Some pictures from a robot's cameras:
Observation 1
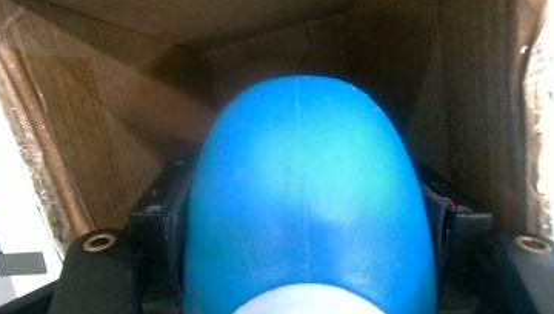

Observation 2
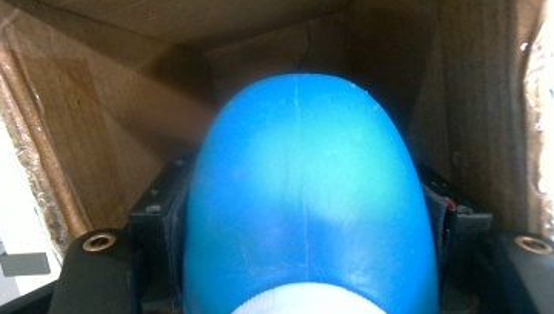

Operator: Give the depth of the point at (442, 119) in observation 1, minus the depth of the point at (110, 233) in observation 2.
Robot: 3.0 cm
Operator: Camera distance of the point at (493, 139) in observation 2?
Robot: 7.3 cm
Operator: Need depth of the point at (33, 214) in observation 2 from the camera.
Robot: 26.9 cm
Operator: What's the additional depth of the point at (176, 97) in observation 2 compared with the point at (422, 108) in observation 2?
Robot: 4.1 cm
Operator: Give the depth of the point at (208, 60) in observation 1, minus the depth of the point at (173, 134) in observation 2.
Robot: 7.3 cm
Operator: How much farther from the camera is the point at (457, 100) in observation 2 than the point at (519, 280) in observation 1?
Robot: 2.9 cm
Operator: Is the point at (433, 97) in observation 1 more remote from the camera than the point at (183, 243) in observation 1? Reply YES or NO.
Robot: YES
